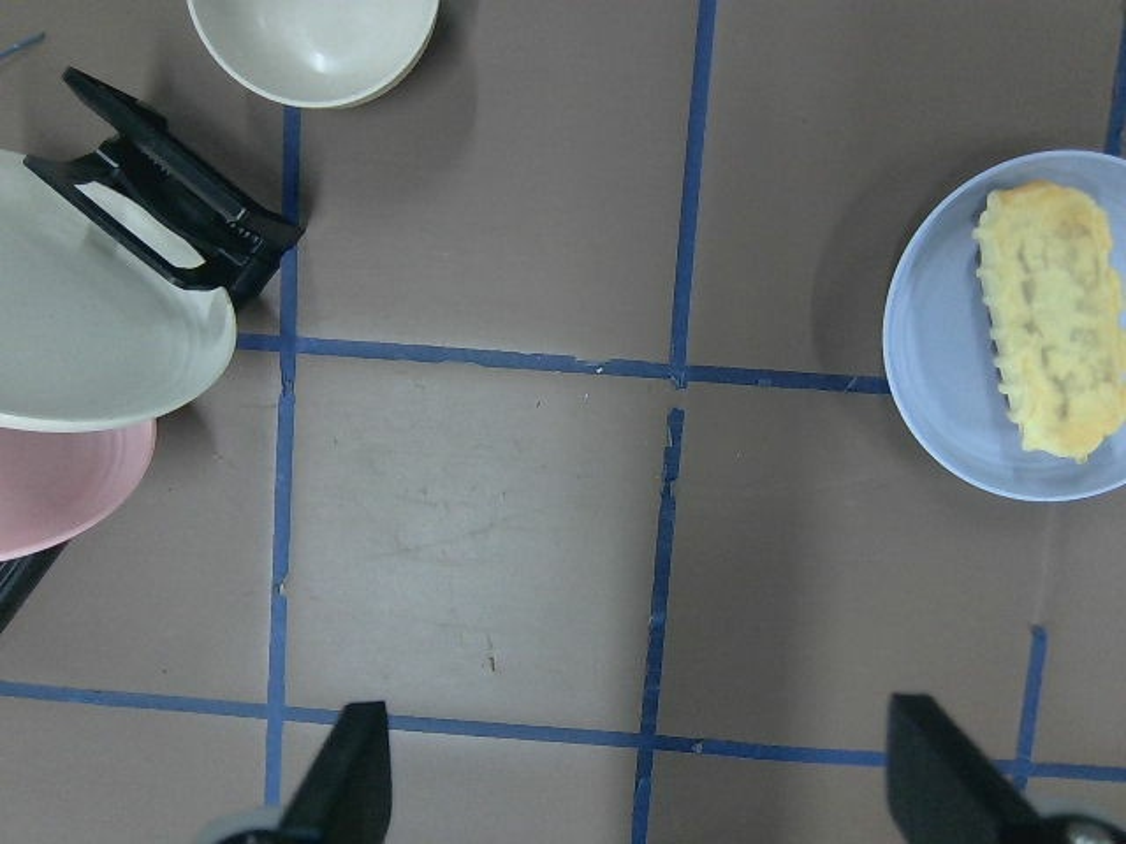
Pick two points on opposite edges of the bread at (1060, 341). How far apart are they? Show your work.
Real span ≈ 15.7 cm
Edge pixels: (1031, 182), (1083, 460)
Span in pixels = √((1083 − 1031)² + (460 − 182)²) = 283 px
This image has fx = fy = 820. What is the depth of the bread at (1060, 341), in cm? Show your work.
Depth = focal length × real span / span in pixels = 820 × 15.7 / 283 = 45.5 cm
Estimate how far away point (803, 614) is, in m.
0.514
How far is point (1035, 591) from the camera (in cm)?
50.9
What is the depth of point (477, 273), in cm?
49.2
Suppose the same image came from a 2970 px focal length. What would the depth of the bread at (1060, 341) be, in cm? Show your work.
Depth = focal length × real span / span in pixels = 2970 × 15.7 / 283 = 164.8 cm
